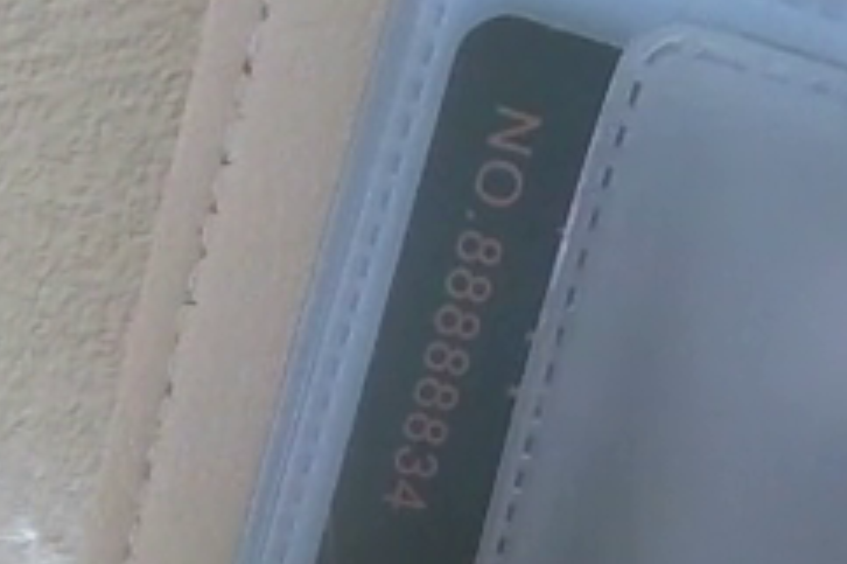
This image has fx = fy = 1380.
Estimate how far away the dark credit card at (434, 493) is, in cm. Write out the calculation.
Physical span ≈ 1.0 cm
Edge pixels: (339, 468), (488, 508)
Span in pixels = √((488 − 339)² + (508 − 468)²) = 154 px
Distance = focal length × physical span / span in pixels = 1380 × 1.0 / 154 = 9.0 cm
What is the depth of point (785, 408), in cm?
8.9
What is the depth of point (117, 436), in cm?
9.6
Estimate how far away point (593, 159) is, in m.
0.086
